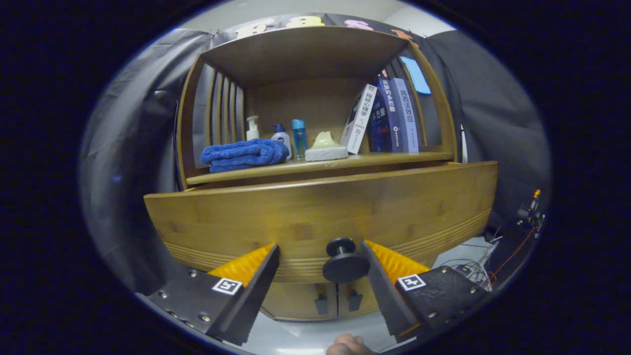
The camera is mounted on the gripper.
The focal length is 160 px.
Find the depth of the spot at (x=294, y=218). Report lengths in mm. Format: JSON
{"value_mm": 140}
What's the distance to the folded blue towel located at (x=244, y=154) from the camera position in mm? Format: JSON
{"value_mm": 281}
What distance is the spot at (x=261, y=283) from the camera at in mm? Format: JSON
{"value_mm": 86}
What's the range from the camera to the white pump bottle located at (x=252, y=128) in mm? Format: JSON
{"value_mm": 486}
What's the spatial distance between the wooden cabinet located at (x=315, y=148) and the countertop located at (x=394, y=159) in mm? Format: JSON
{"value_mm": 136}
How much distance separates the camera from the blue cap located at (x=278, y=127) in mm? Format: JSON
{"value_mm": 496}
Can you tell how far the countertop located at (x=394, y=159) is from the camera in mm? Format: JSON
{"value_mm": 246}
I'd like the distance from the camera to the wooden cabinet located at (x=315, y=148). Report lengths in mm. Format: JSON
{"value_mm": 270}
